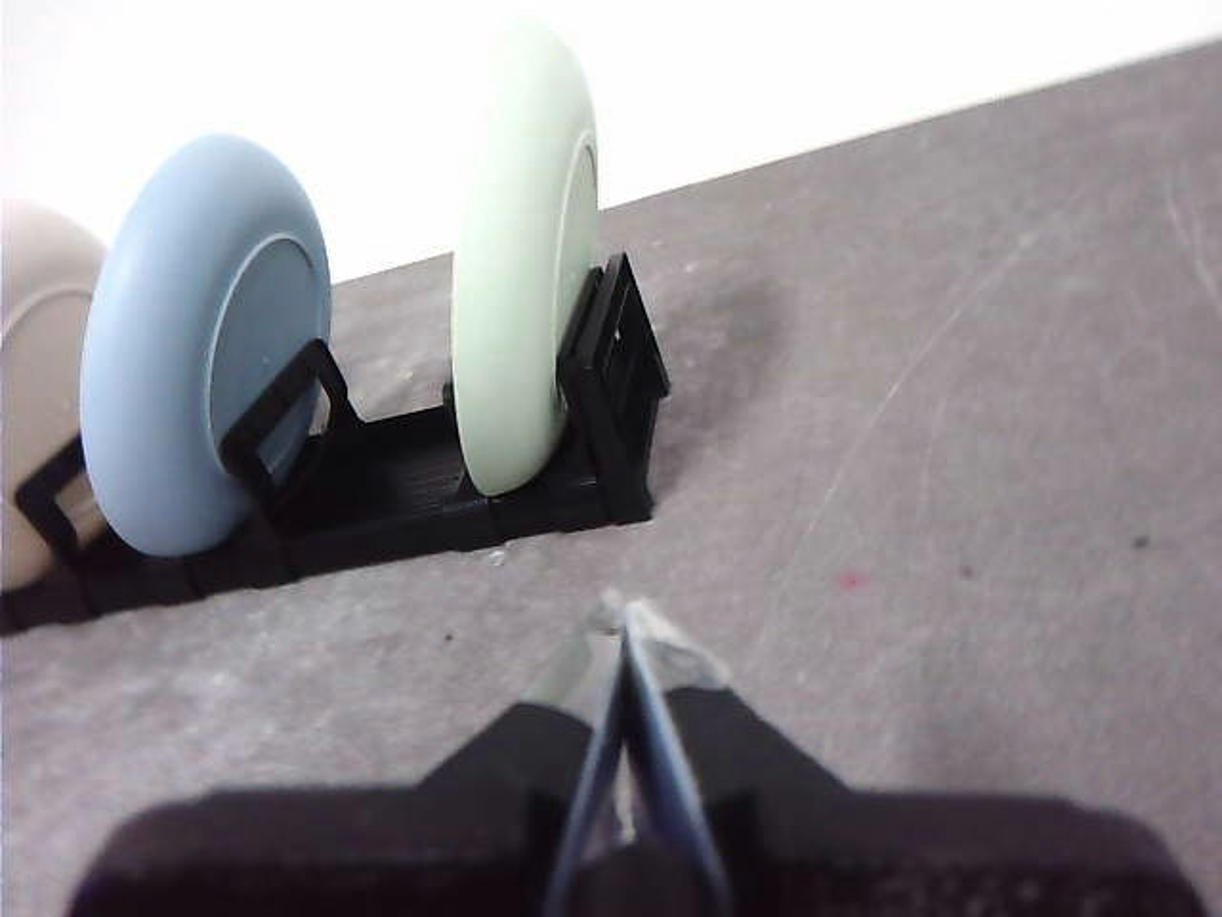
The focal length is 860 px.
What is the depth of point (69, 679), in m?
0.408
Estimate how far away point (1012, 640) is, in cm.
26.2
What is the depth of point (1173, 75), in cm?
60.1
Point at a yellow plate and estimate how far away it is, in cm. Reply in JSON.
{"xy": [35, 383], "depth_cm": 42.1}
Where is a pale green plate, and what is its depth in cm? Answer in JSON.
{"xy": [522, 270], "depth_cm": 29.1}
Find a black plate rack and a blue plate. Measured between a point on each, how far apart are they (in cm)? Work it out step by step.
Black plate rack: at (411, 476), depth ≈ 46.0 cm
Blue plate: at (201, 342), depth ≈ 34.7 cm
Difference across the image ≈ 7.9 cm
Depth difference = 46.0 − 34.7 = 11.3 cm
Straight-line distance = √(difference across the image² + depth difference²) = √(7.9² + 11.3²) = 13.8 cm
